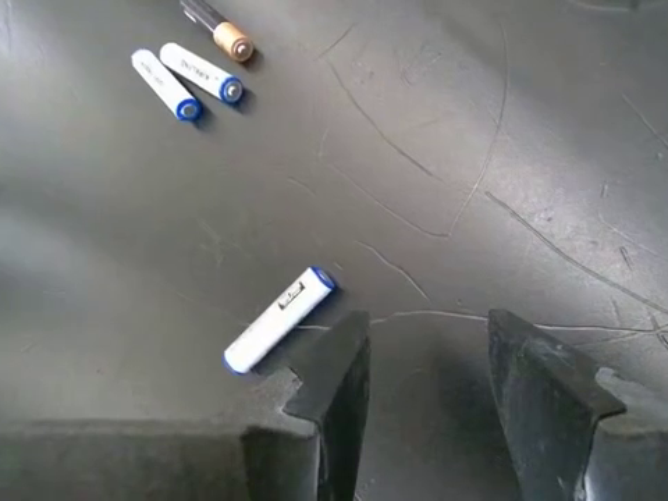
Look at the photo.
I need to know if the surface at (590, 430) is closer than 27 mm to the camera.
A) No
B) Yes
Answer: A) No
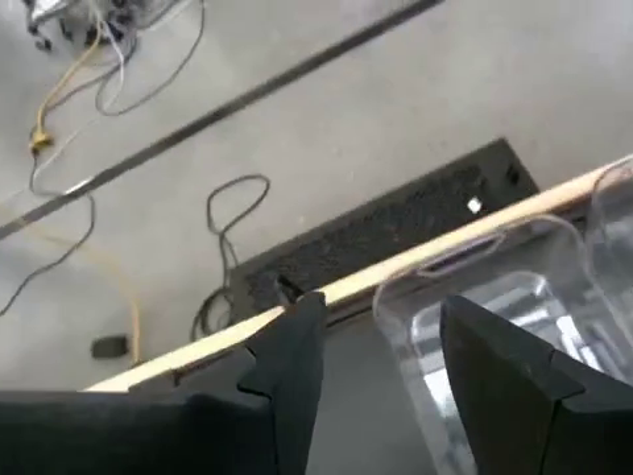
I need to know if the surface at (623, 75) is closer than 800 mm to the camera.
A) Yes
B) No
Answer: B) No
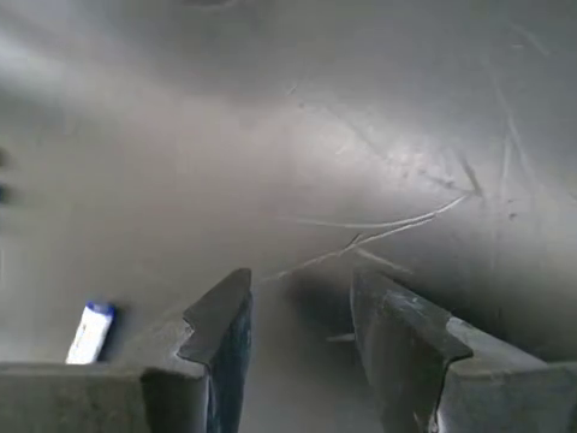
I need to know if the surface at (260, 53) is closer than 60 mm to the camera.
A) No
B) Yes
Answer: A) No
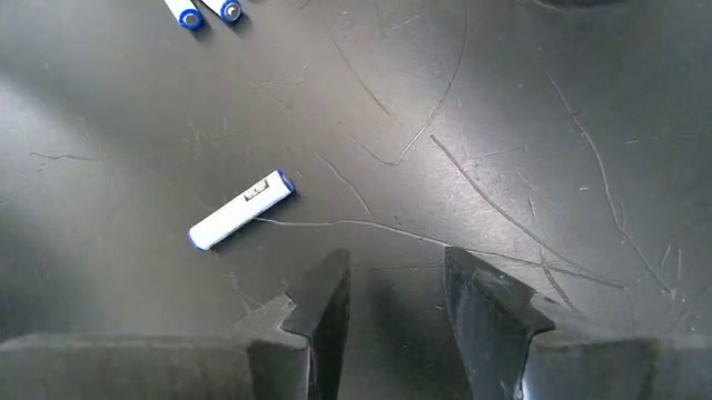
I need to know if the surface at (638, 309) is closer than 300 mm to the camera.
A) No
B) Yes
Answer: B) Yes
